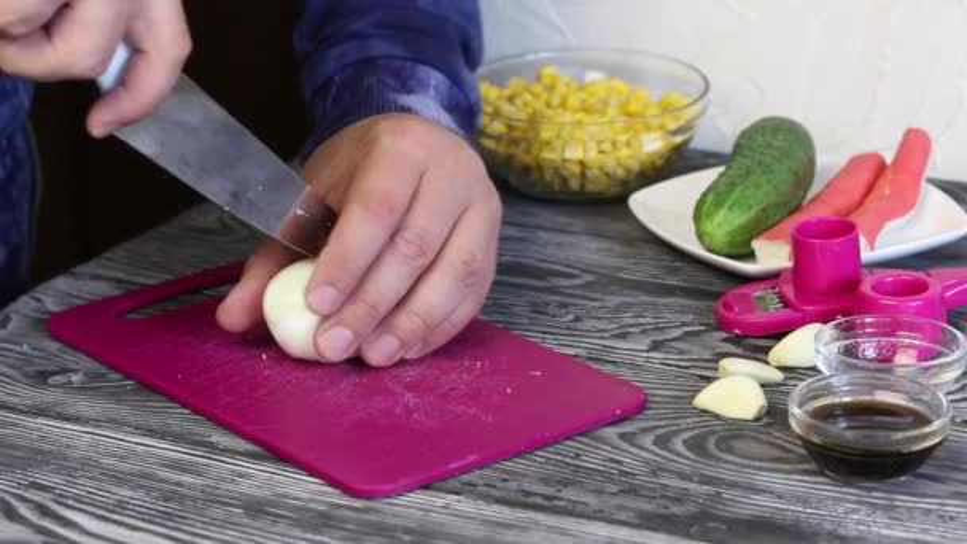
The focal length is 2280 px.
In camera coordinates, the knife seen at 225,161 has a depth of 157.5 cm.
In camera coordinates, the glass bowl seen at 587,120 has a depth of 187.4 cm.
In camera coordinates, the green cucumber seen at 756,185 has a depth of 175.6 cm.
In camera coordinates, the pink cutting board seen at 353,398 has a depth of 152.5 cm.
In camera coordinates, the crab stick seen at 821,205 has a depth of 176.3 cm.
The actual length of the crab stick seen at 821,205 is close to 12.6 cm.
